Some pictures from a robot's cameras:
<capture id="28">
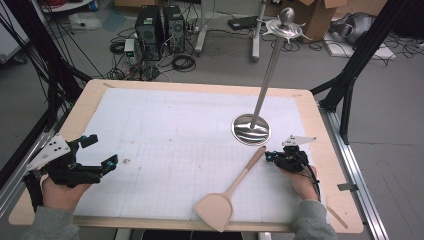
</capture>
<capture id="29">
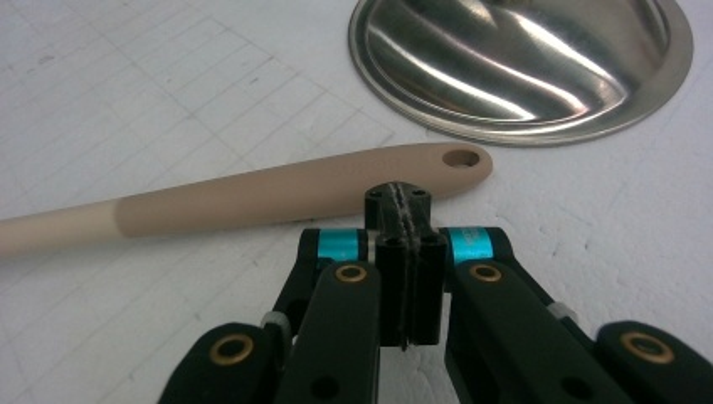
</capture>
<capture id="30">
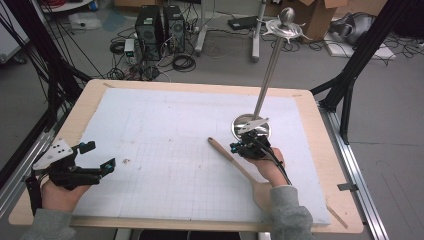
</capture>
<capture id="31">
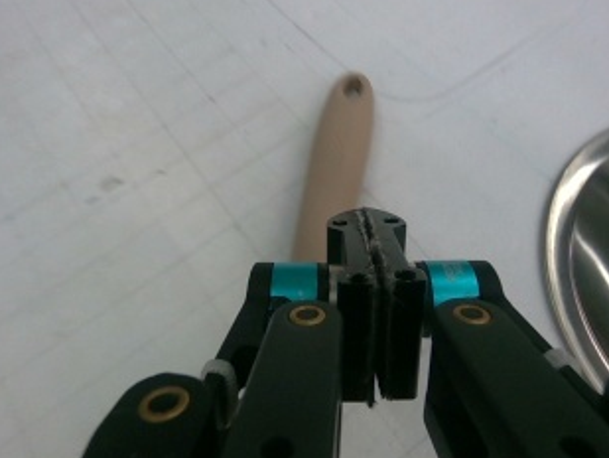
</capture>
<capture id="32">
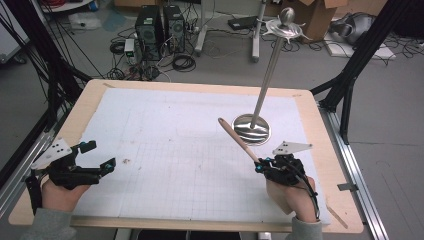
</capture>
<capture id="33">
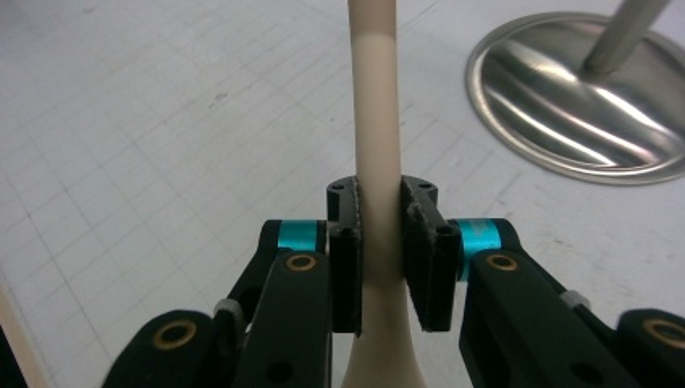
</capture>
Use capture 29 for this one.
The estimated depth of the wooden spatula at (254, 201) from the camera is 0.106 metres.
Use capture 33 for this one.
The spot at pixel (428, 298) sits 0.079 metres from the camera.
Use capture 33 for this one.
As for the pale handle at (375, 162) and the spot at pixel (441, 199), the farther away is the spot at pixel (441, 199).
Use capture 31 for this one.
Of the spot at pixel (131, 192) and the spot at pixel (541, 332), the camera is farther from the spot at pixel (131, 192).
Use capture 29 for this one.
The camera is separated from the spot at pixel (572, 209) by 0.119 metres.
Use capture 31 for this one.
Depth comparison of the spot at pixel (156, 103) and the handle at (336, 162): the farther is the spot at pixel (156, 103).
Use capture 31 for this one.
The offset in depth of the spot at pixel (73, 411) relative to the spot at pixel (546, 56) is -0.049 metres.
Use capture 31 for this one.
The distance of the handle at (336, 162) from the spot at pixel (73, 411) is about 0.124 metres.
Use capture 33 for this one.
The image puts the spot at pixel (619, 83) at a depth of 0.207 metres.
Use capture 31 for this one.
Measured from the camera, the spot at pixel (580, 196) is 0.155 metres away.
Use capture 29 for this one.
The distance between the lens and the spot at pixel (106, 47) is 0.199 metres.
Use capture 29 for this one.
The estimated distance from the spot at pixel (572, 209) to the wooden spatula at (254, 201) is 0.101 metres.
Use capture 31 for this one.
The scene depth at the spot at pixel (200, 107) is 0.189 metres.
